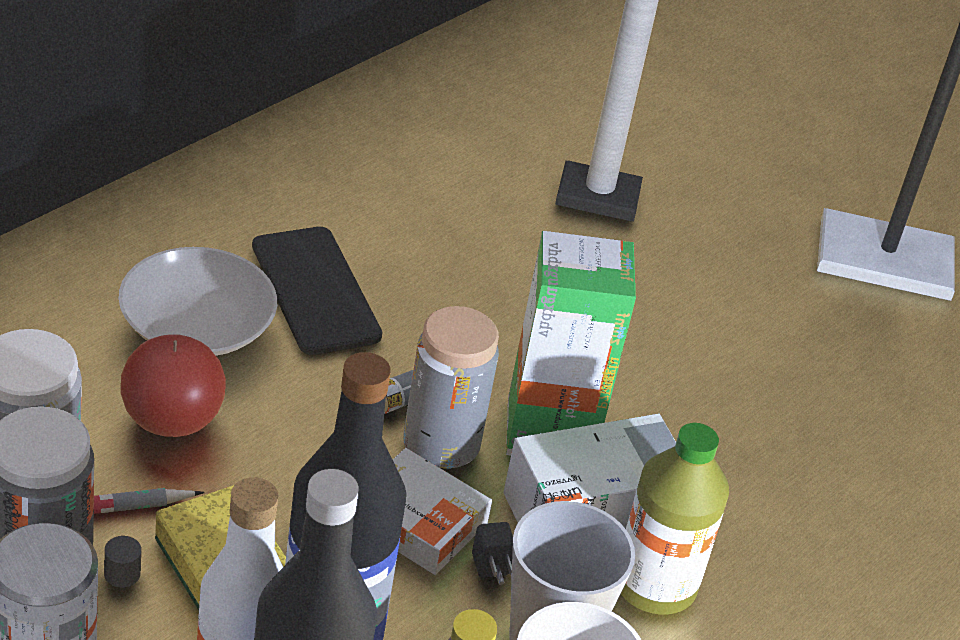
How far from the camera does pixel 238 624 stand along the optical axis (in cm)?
133.2

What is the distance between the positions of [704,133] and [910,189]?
255 mm

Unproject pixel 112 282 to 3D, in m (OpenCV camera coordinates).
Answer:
(-0.319, -0.032, 1.763)

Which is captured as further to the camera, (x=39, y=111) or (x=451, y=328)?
(x=39, y=111)

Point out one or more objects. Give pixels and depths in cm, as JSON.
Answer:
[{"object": "phone", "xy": [316, 290], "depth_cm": 177.9}]

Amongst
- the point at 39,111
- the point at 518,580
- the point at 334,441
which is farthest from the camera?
the point at 39,111

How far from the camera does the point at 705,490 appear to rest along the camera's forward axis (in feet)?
4.902

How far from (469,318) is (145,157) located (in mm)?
572

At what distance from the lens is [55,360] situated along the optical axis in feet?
5.018

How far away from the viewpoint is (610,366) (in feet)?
5.257

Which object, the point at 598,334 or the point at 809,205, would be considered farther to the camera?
the point at 809,205

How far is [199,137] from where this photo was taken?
2.086 m

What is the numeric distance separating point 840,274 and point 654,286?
0.183m

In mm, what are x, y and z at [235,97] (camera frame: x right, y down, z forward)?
(-252, -229, 2094)

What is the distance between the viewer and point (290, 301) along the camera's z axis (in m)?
1.764

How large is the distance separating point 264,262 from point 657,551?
479 mm

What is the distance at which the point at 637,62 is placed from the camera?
1826mm

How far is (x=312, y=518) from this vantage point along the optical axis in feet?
3.987
